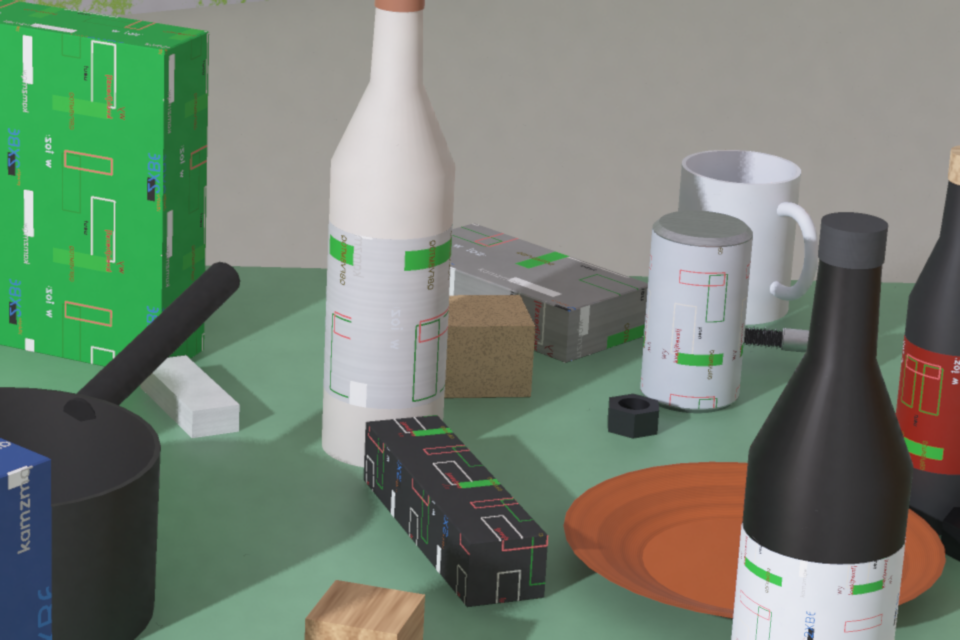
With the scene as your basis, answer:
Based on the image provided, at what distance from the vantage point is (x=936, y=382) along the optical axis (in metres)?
1.62

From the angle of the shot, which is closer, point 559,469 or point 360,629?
point 360,629

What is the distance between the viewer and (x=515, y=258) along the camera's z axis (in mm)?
1981

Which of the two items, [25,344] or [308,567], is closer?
[308,567]

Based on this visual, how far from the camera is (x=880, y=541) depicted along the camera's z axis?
1.25 m

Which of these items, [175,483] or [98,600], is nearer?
[98,600]

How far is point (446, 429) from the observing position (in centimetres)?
167.0

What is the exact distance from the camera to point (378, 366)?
66.35 inches

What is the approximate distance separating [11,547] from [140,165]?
0.61 metres

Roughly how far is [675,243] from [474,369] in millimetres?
158

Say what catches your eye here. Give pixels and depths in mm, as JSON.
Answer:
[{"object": "box", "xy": [455, 511], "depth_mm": 1556}, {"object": "bottle", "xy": [388, 246], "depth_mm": 1659}]

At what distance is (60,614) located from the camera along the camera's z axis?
142.7cm

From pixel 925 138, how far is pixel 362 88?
3.194 ft

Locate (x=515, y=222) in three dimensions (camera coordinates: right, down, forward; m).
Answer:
(0.053, -0.146, 4.140)

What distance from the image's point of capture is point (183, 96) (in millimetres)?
1791

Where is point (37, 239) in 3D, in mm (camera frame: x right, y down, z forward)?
(-295, -54, 1837)

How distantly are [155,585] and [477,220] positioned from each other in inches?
103.33

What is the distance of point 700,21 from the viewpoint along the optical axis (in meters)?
5.39
